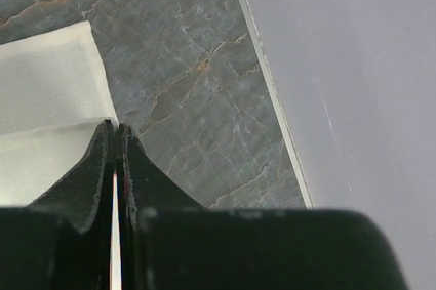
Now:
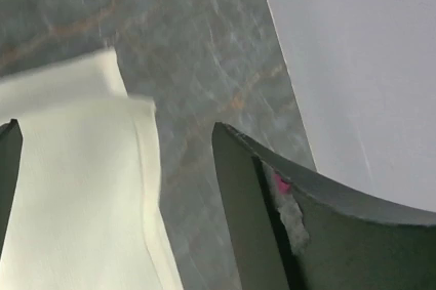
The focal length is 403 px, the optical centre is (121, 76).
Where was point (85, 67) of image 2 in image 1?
[66, 33]
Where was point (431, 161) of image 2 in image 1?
[373, 114]
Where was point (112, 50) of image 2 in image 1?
[86, 20]
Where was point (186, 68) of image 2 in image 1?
[155, 35]
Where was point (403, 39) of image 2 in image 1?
[346, 7]
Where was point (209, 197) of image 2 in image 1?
[178, 146]
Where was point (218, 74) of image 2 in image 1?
[185, 41]
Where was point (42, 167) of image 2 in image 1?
[31, 116]
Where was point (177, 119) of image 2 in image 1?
[148, 79]
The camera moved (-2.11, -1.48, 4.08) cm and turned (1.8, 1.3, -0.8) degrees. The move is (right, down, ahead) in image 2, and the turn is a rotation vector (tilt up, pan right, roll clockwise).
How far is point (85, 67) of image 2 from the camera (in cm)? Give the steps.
In image 1: (66, 33)
Lens distortion: small
Without the rotation = (66, 33) rotated by (-1.8, -1.3, 0.8) degrees = (57, 45)
Parallax in x = 57 − 85 = -28 px
Pixels from centre = 57 − 121 = -64 px
Depth = (focal length × move right − pixels from centre × move ahead) / parallax = (403 × (-2.11) − (-64) × 4.08) / (-28) = (-850.33 − (-261.12)) / (-28) = -589.21 / (-28) = 21.0 cm
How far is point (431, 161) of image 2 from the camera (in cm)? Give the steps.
In image 1: (373, 114)
Lens distortion: too large to triangulate
Depth by eye ≈ 25.6 cm
